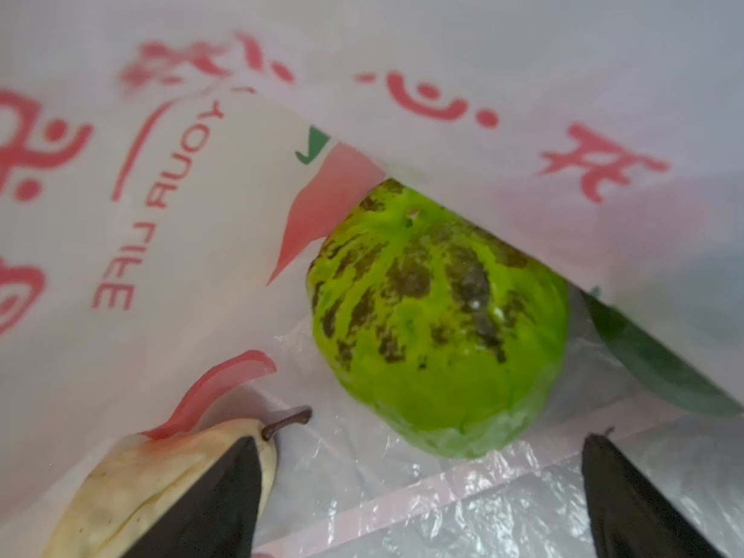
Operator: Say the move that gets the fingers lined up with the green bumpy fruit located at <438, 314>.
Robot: 4 millimetres right / 36 millimetres up
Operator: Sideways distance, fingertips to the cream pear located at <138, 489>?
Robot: 93 millimetres left
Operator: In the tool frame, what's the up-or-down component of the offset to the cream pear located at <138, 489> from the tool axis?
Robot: 47 millimetres down
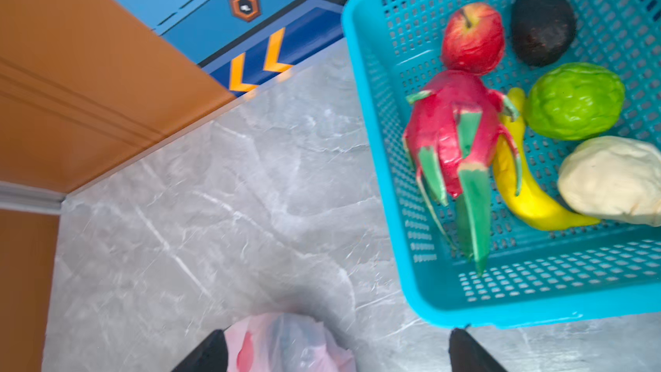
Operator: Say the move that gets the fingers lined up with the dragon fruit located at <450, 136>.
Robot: 108 millimetres right / 21 millimetres up
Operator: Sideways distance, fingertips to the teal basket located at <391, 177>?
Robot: 54 millimetres right
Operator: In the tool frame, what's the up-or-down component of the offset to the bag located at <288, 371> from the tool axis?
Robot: 182 millimetres down
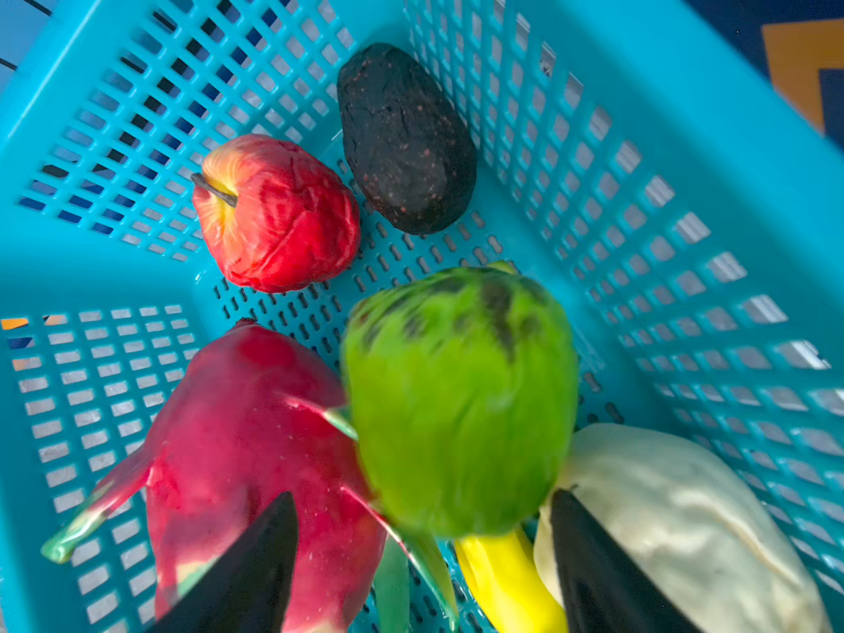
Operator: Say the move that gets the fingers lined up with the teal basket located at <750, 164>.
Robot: 58 millimetres right / 80 millimetres up
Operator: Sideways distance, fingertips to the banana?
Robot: 34 millimetres right
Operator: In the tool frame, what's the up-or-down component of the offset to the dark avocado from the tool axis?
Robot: 80 millimetres up
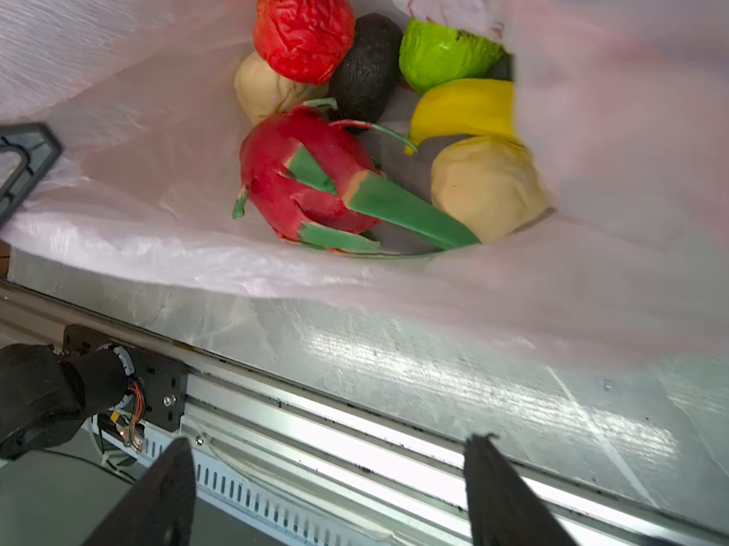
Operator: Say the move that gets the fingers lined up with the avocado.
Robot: 34 millimetres right / 43 millimetres up
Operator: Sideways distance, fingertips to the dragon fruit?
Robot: 14 millimetres left
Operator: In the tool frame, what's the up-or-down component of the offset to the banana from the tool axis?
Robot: 25 millimetres up
